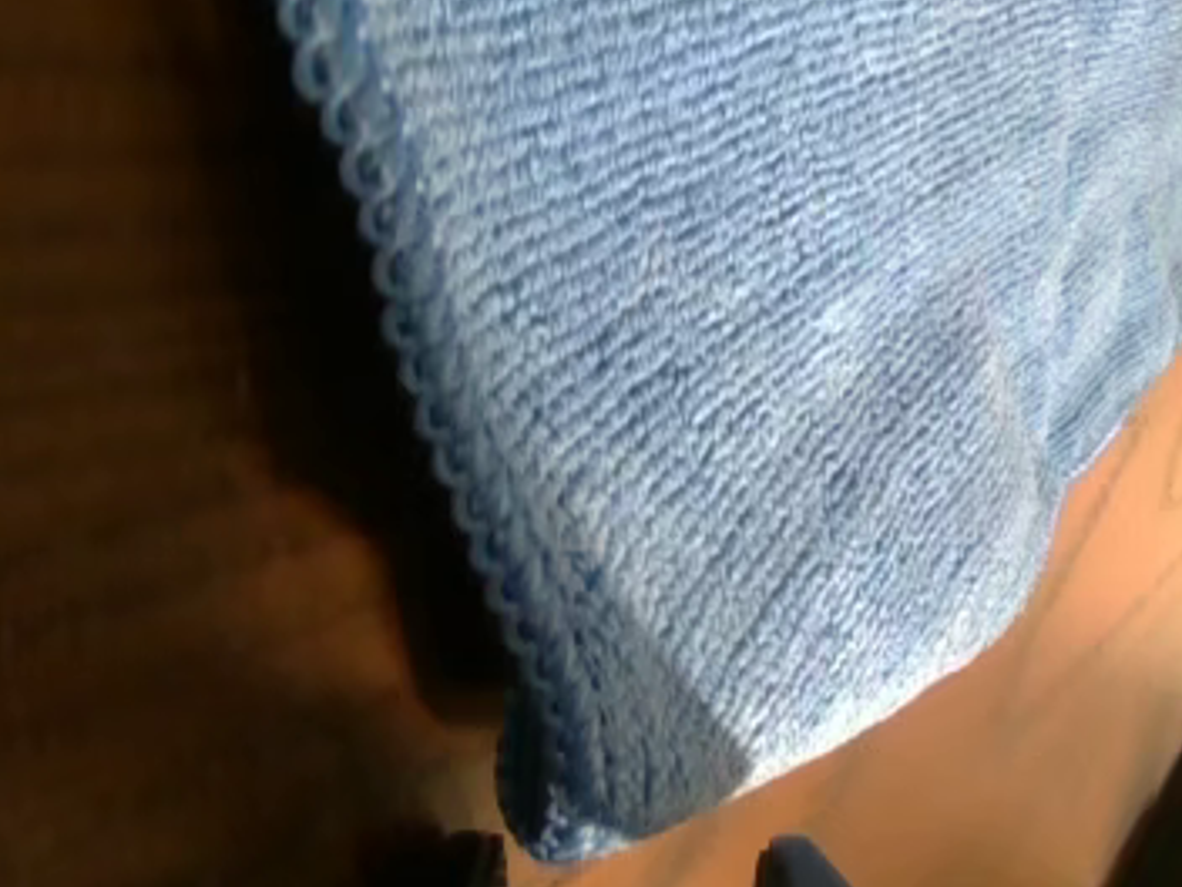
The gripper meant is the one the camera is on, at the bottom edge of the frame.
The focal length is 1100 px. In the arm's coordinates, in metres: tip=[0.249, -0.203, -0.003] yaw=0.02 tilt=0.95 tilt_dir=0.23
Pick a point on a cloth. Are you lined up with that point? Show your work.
Cloth: at (817, 159)
Spot straight below the gripper: (607, 884)
Gap right in the image ≈ 0.041 m
Gap up in the image ≈ 0.062 m
Image right, in the arm's axes = (cos(yaw), sin(yaw)) = (cos(0.02), sin(0.02)) = (1.000, 0.020)
Image up, in the arm's axes = (-sin(yaw), cos(yaw)) = (-0.020, 1.000)
Move = gap right × image right + gap up × image up = 0.041 × (1.000, 0.020) + 0.062 × (-0.020, 1.000) = (0.040, 0.063) m
Target = tip + move = (0.249, -0.203) + (0.040, 0.063) = (0.289, -0.140) m
Distance to move = √(0.040² + 0.063²) = 0.075 m
Lined up (within 0.02 m)? 0.075 ≥ 0.02, so no
